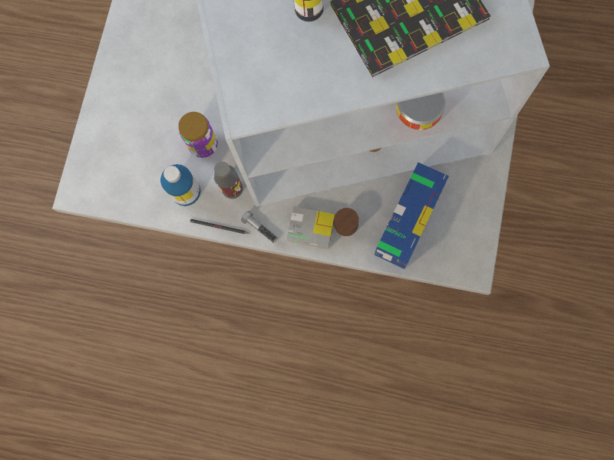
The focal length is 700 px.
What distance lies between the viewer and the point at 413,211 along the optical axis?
4.544ft

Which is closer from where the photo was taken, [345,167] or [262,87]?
[262,87]

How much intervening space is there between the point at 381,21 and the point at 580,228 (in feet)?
5.13

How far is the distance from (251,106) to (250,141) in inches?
8.09

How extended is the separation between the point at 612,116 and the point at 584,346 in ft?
2.69

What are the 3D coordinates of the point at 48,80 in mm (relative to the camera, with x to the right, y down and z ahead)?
(-954, -551, 2588)

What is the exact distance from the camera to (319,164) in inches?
58.21

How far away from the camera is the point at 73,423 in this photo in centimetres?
231.6

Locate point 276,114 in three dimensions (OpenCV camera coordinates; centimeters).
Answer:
(-4.6, -17.7, 107.4)

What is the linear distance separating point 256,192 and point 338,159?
0.610 ft

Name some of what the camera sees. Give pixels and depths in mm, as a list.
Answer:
- can (421, 111): 1243 mm
- bottle (228, 180): 1372 mm
- jar (197, 134): 1392 mm
- pen (219, 226): 1459 mm

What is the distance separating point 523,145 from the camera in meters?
2.46

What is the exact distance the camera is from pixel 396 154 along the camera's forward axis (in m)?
1.48

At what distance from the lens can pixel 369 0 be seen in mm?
1098

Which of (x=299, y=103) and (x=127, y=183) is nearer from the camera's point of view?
(x=299, y=103)

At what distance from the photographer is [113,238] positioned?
244.7cm

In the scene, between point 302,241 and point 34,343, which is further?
point 34,343

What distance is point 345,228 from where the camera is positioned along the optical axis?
1408 mm
